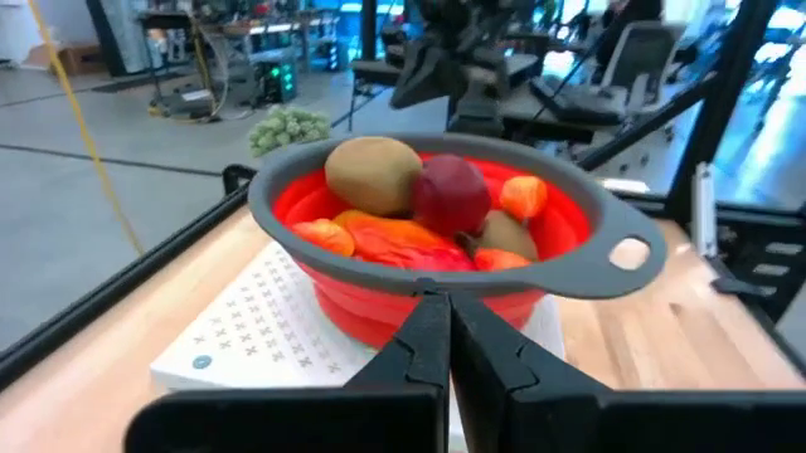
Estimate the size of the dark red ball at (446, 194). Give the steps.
True size ≈ 4.7 cm
Opposite edges: (412, 186), (491, 206)
Size in pixels = √((491 - 412)² + (206 - 186)²) = 81 px
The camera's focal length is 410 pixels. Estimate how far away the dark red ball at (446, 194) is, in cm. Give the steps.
Distance from the camera = focal length × true size / size in pixels = 410 × 4.7 / 81 = 23.8 cm
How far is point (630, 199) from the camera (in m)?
0.756
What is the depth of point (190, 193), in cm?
282.4
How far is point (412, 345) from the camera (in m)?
0.072
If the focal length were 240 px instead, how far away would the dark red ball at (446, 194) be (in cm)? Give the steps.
Distance from the camera = focal length × true size / size in pixels = 240 × 4.7 / 81 = 13.9 cm
